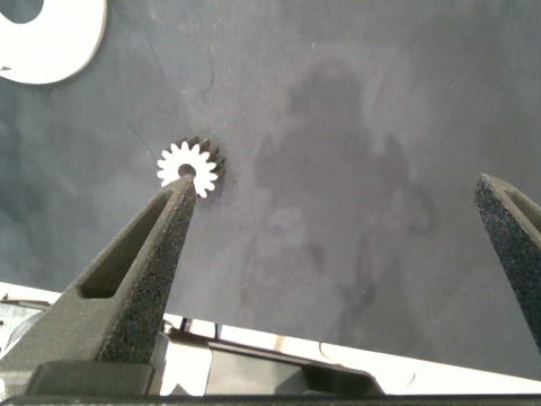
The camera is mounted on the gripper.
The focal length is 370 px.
the spot at (424,90) camera range ... 29 centimeters
range to the spot at (540,164) ... 30 centimeters
the white disc at (43,51) depth estimate ... 32 centimeters
depth to the spot at (362,70) ... 29 centimeters
the spot at (240,219) distance from lens ... 35 centimeters
the spot at (111,201) camera distance ... 36 centimeters
estimated 3D distance, the spot at (540,164) to the white disc at (43,51) ... 43 centimeters
estimated depth of the spot at (197,122) ... 33 centimeters
